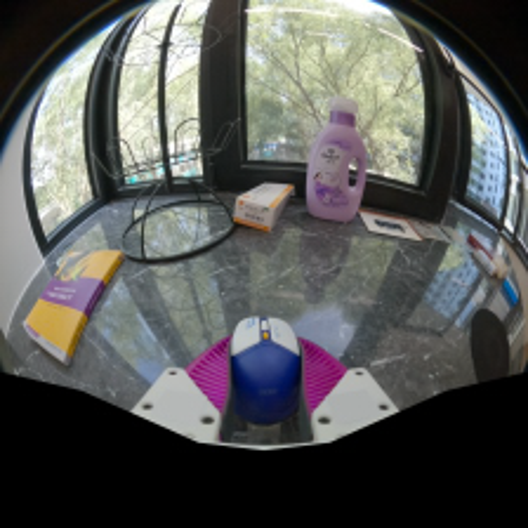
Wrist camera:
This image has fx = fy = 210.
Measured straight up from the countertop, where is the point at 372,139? Measured up from the countertop, the point at 372,139 is at 19.7 centimetres.
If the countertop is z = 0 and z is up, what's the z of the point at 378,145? The point at 378,145 is 18.3 centimetres above the countertop.
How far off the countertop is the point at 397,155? Relative to the countertop, the height of the point at 397,155 is 16.9 centimetres.
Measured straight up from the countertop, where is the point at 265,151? The point at 265,151 is 12.0 centimetres above the countertop.
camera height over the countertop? The lens's height over the countertop is 19.3 centimetres.
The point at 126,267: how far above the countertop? Measured up from the countertop, the point at 126,267 is at 0.0 centimetres.
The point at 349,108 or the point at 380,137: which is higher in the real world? Of the point at 349,108 and the point at 380,137, the point at 349,108 is higher.
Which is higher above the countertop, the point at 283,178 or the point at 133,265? Of the point at 283,178 and the point at 133,265, the point at 283,178 is higher.
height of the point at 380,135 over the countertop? Relative to the countertop, the height of the point at 380,135 is 21.7 centimetres.
